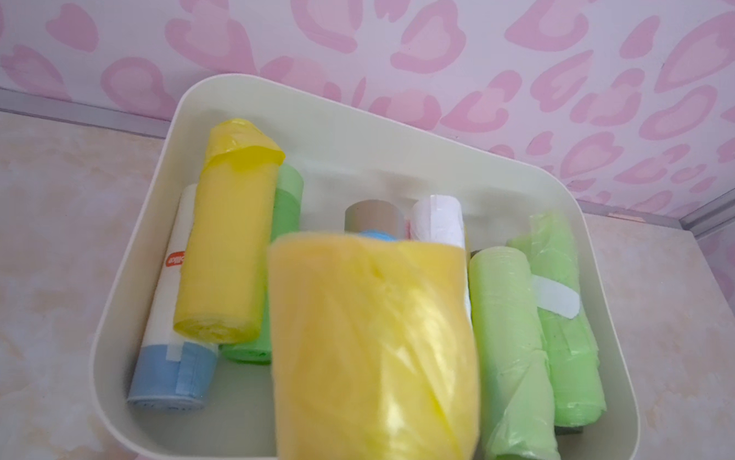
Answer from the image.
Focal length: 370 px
The distance from the storage box at (x=110, y=334) to the surface at (x=148, y=111) is 24.0 centimetres.
The camera is separated from the storage box at (x=110, y=334) by 18.8 centimetres.
The surface at (x=148, y=111) is at a depth of 35.8 centimetres.
Relative to the camera, the surface at (x=621, y=394) sits at a depth of 27.2 centimetres.
A straight line from the surface at (x=366, y=170) to the surface at (x=621, y=394) would be 27.9 centimetres long.
